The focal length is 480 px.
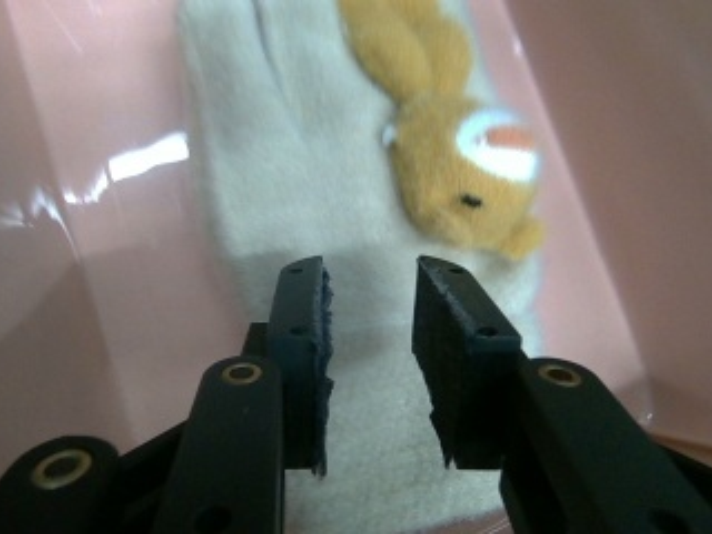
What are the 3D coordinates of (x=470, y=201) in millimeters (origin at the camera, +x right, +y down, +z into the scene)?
(27, -16, 116)

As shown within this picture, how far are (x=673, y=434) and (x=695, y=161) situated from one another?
97mm

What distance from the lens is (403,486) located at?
11.8 cm

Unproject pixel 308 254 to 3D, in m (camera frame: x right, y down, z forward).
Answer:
(-0.010, -0.003, 0.102)

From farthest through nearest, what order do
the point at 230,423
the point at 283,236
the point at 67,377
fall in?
1. the point at 67,377
2. the point at 283,236
3. the point at 230,423

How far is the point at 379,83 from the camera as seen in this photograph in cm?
13.2

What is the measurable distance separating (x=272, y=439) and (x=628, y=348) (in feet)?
0.549

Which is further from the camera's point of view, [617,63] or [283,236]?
[617,63]

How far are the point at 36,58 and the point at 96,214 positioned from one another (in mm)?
55

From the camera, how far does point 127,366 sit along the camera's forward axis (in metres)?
0.145

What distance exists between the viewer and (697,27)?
0.135 meters

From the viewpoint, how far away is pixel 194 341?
0.151 metres

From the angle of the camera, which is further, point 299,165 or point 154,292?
point 154,292

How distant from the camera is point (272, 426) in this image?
6.3cm

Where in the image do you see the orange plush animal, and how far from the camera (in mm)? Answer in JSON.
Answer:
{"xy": [463, 167], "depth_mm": 115}

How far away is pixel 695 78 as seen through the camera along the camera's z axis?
13.9 cm

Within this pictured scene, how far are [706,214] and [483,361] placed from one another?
12.2cm

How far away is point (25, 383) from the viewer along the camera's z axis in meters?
0.137
